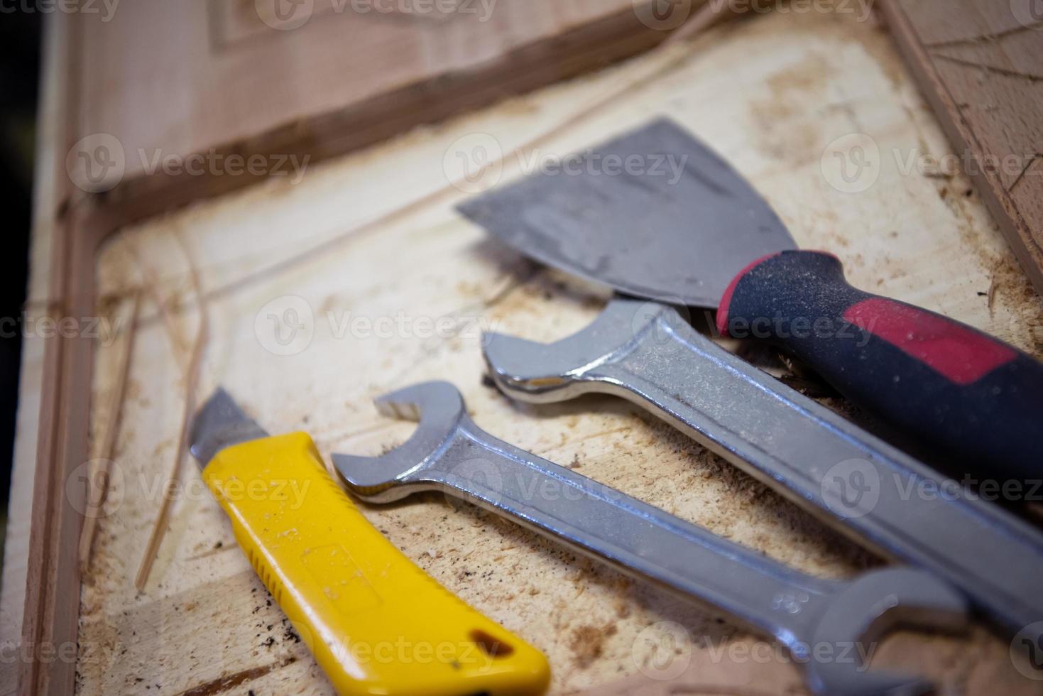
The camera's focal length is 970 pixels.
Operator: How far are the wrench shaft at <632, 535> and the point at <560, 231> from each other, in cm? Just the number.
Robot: 10.5
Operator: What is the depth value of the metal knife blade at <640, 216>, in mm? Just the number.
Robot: 280
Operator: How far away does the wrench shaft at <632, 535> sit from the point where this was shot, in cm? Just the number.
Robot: 21.3
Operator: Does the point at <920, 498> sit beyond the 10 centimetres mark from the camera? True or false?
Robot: True.
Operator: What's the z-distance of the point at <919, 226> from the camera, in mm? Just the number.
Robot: 269
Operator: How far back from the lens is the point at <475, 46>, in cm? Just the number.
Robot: 34.3
